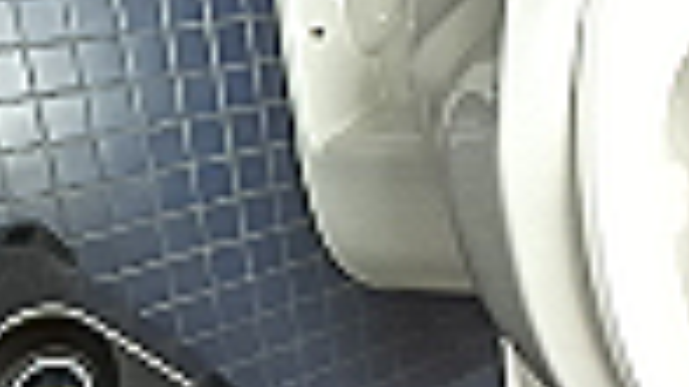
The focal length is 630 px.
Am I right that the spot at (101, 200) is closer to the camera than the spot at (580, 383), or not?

no

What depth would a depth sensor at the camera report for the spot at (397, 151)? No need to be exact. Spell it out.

sixty-nine centimetres

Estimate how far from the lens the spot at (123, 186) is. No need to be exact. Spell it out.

sixty-eight centimetres

